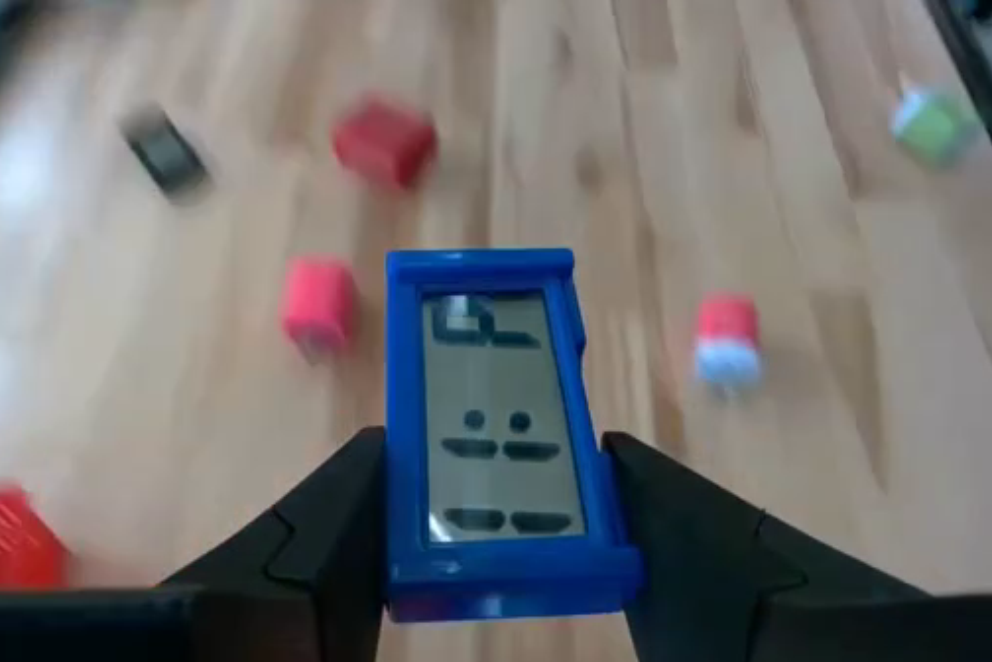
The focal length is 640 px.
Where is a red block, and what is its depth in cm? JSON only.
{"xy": [384, 134], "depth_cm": 41.7}
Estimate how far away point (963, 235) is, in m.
0.368
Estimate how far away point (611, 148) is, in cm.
42.8
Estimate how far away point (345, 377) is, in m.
0.362
